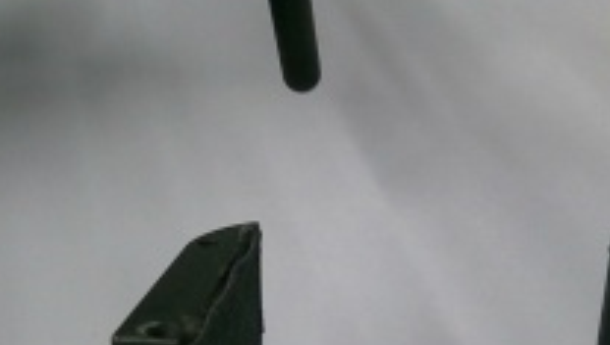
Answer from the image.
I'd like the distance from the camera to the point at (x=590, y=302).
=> Around 18.9 cm.
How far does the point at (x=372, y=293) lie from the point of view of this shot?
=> 20.9 cm, roughly.
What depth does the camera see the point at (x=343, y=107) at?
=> Maybe 27.2 cm.
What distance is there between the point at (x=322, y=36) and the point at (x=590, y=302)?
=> Around 17.7 cm, point to point.
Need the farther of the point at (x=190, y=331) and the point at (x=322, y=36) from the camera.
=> It's the point at (x=322, y=36).
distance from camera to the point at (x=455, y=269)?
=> I'd estimate 20.8 cm.
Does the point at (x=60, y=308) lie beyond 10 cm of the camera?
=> yes
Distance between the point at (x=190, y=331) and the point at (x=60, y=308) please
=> 18.1 cm
